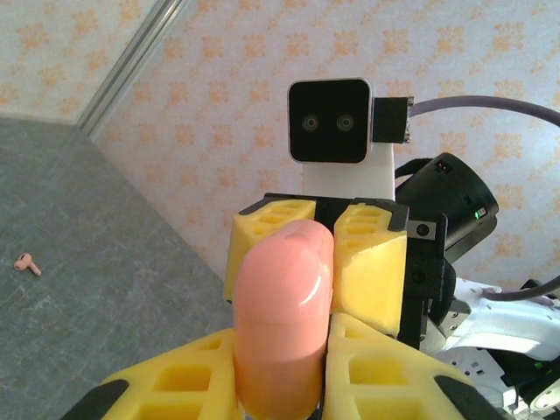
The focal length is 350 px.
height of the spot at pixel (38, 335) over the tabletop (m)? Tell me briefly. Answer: The spot at pixel (38, 335) is 0.000 m above the tabletop.
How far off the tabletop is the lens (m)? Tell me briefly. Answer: The lens's height over the tabletop is 0.393 m.
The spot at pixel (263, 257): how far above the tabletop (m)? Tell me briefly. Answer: Measured up from the tabletop, the spot at pixel (263, 257) is at 0.364 m.
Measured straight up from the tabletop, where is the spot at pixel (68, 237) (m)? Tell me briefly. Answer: Relative to the tabletop, the height of the spot at pixel (68, 237) is 0.000 m.
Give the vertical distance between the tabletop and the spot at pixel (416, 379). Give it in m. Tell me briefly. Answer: Measured up from the tabletop, the spot at pixel (416, 379) is at 0.372 m.
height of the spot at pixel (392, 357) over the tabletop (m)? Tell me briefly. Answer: Measured up from the tabletop, the spot at pixel (392, 357) is at 0.369 m.
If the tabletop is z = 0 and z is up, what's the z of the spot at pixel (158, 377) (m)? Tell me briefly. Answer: Measured up from the tabletop, the spot at pixel (158, 377) is at 0.338 m.
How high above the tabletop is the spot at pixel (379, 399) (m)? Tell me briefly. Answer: Relative to the tabletop, the height of the spot at pixel (379, 399) is 0.367 m.
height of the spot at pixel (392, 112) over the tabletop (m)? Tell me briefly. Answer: The spot at pixel (392, 112) is 0.418 m above the tabletop.
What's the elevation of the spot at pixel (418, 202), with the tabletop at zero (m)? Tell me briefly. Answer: Relative to the tabletop, the height of the spot at pixel (418, 202) is 0.397 m.
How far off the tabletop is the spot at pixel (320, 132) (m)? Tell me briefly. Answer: Measured up from the tabletop, the spot at pixel (320, 132) is at 0.387 m.
